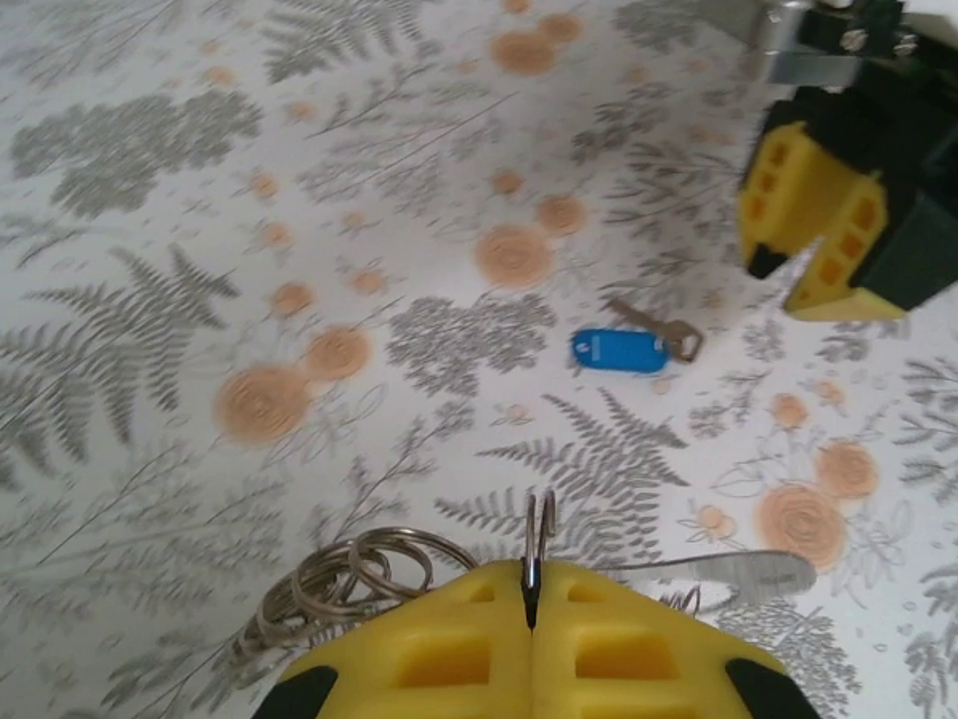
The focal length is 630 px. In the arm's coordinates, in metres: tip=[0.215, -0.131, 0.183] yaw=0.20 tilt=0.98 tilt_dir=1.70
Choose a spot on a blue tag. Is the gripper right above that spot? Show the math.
Blue tag: at (600, 349)
Where the gripper would land: (484, 673)
Offset right in the picture ≈ 0.055 m
Offset up in the picture ≈ 0.146 m
Picture right, in the arm's axes = (cos(yaw), sin(yaw)) = (cos(0.20), sin(0.20)) = (0.980, 0.199)
Picture up, in the arm's axes = (-sin(yaw), cos(yaw)) = (-0.199, 0.980)
Move = offset right * picture right + offset up * picture up = 0.055 * (0.980, 0.199) + 0.146 * (-0.199, 0.980) = (0.025, 0.154) m
Goal = tip + move = (0.215, -0.131) + (0.025, 0.154) = (0.240, 0.023) m
Distance to move = sqrt(0.025^2 + 0.154^2) = 0.156 m
Lined up (within 0.02 m)? 0.156 >= 0.02, so no
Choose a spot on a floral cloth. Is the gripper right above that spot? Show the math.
Floral cloth: at (318, 219)
Where the gripper would land: (484, 673)
Offset right in the picture ≈ -0.095 m
Offset up in the picture ≈ 0.221 m
Picture right, in the arm's axes = (cos(yaw), sin(yaw)) = (cos(0.20), sin(0.20)) = (0.980, 0.199)
Picture up, in the arm's axes = (-sin(yaw), cos(yaw)) = (-0.199, 0.980)
Move = offset right * picture right + offset up * picture up = -0.095 * (0.980, 0.199) + 0.221 * (-0.199, 0.980) = (-0.137, 0.198) m
Goal = tip + move = (0.215, -0.131) + (-0.137, 0.198) = (0.078, 0.067) m
Distance to move = sqrt((-0.137)^2 + 0.198^2) = 0.241 m
Lined up (within 0.02 m)? 0.241 >= 0.02, so no
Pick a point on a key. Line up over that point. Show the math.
Key: at (682, 341)
Where the gripper would land: (484, 673)
Offset right in the picture ≈ 0.099 m
Offset up in the picture ≈ 0.155 m
Picture right, in the arm's axes = (cos(yaw), sin(yaw)) = (cos(0.20), sin(0.20)) = (0.980, 0.199)
Picture up, in the arm's axes = (-sin(yaw), cos(yaw)) = (-0.199, 0.980)
Move = offset right * picture right + offset up * picture up = 0.099 * (0.980, 0.199) + 0.155 * (-0.199, 0.980) = (0.066, 0.172) m
Goal = tip + move = (0.215, -0.131) + (0.066, 0.172) = (0.281, 0.041) m
Distance to move = sqrt(0.066^2 + 0.172^2) = 0.184 m
Lined up before the move (within 0.02 m)? 0.184 >= 0.02, so no
